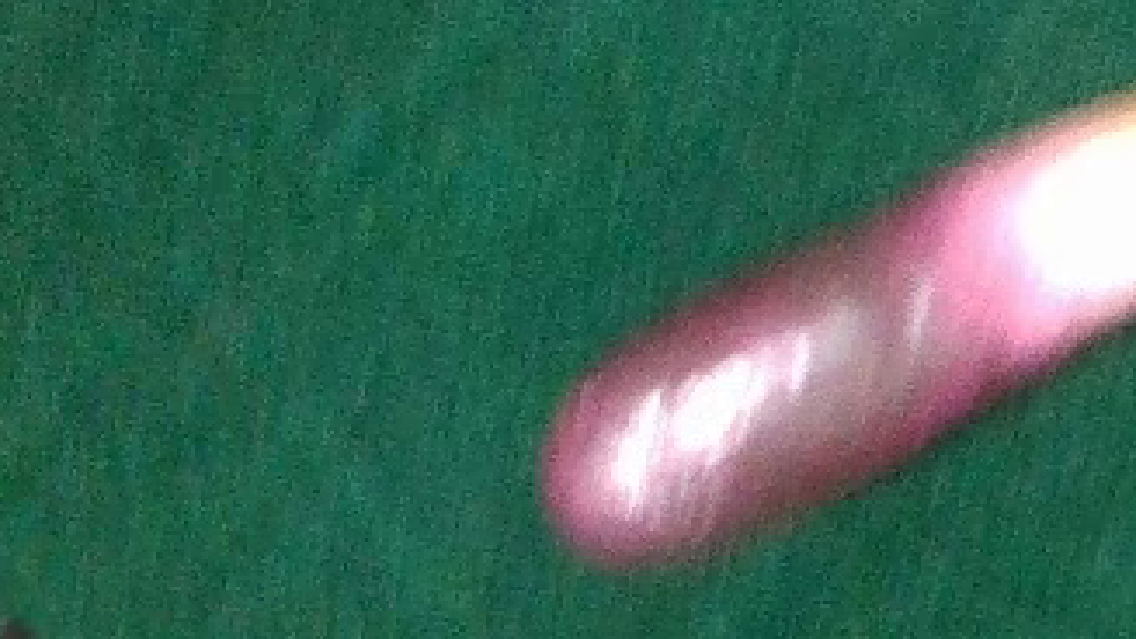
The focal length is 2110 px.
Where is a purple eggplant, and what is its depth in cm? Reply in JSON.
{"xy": [946, 303], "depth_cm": 35.1}
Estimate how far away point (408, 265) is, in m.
0.413
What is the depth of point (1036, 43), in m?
0.379
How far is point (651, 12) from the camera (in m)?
0.397
